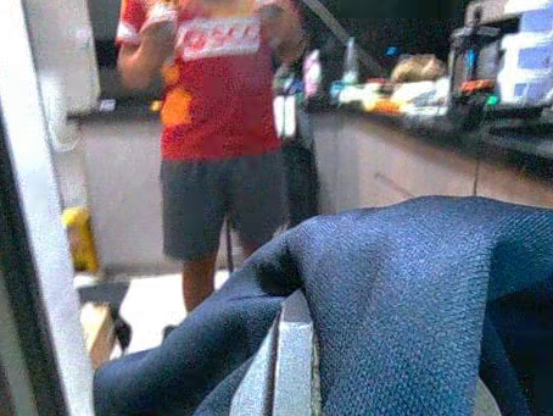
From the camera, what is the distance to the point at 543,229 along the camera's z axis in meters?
0.081

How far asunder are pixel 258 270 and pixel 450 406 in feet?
0.228

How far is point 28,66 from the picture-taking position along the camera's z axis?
3.384 feet

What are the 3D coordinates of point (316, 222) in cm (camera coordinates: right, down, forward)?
(0.8, 0.3, 10.5)

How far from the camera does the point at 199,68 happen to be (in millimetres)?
1194

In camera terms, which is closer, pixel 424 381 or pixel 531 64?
pixel 424 381

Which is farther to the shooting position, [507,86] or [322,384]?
[507,86]

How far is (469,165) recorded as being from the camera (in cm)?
98.8

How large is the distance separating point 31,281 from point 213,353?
3.116 feet

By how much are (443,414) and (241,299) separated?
0.067 meters

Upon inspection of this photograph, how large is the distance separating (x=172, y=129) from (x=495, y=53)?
90.3cm

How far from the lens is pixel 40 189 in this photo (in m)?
1.051

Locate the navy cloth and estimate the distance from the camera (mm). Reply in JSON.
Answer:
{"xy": [415, 342], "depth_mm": 65}

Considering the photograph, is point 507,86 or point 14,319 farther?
point 507,86

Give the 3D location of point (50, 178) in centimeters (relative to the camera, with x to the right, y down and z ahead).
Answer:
(-50.6, -6.4, 111.6)

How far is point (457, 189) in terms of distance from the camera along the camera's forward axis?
3.397 feet

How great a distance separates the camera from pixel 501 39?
135.7 cm

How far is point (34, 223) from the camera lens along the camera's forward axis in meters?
1.000
